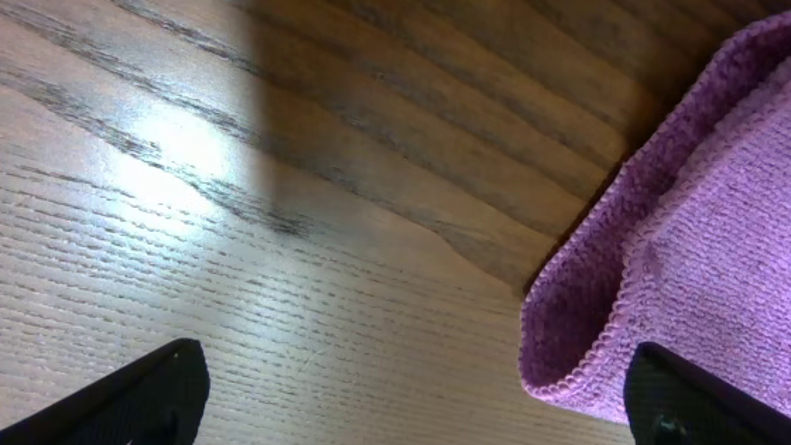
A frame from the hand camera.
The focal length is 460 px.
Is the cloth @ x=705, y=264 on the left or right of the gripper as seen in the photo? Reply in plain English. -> To reach the cloth @ x=705, y=264, the hand has to go right.
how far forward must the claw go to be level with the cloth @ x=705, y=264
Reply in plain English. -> The approach depth from the fingertips to the cloth @ x=705, y=264 is about 33 mm.
